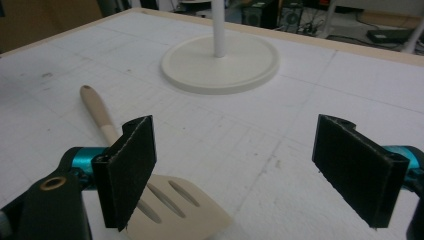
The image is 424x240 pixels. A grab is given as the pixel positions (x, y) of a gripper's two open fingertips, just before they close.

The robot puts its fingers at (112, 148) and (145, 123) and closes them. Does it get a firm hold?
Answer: No

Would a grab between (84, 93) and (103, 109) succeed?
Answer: No

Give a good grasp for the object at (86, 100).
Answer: [[82, 119], [114, 105]]

